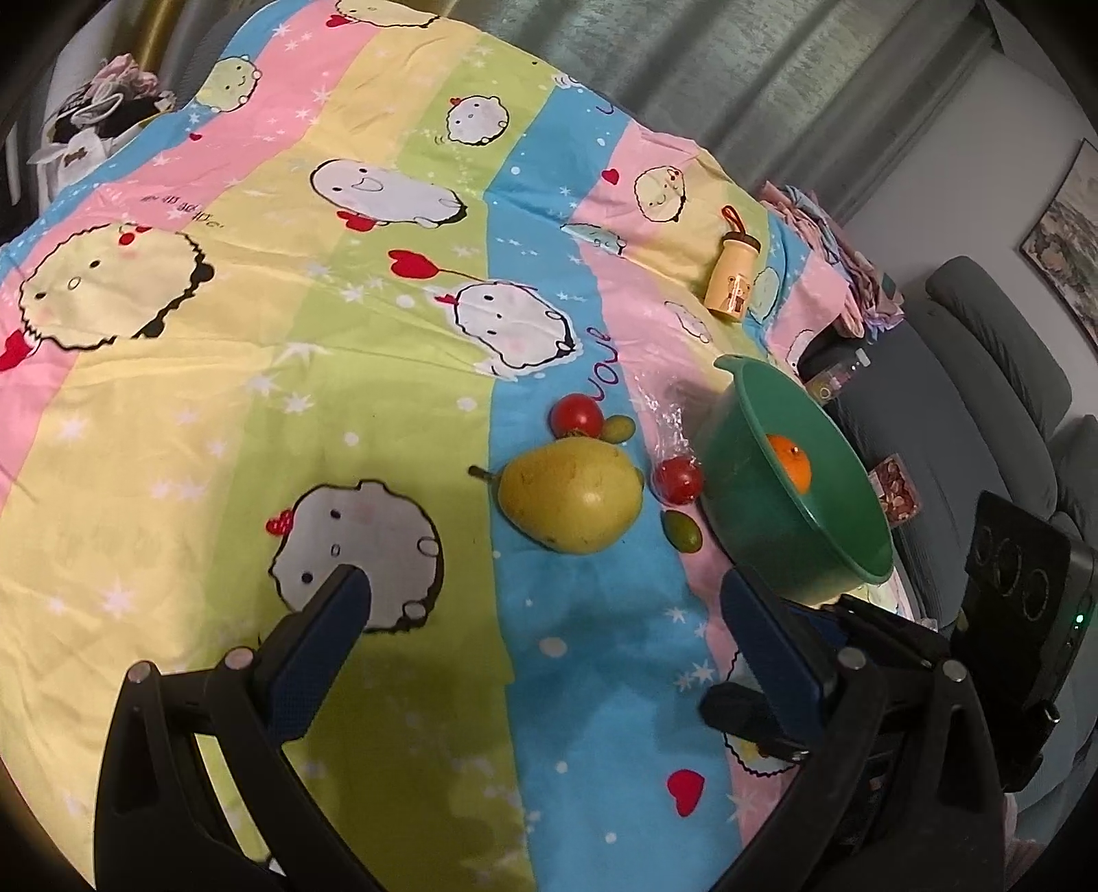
Horizontal move in the image needed to bring the red tomato at (577, 413) to the green bowl at (821, 543): right.
from the camera's view, the yellow fruit at (574, 493) is, relative to the green bowl at (821, 543), on the left.
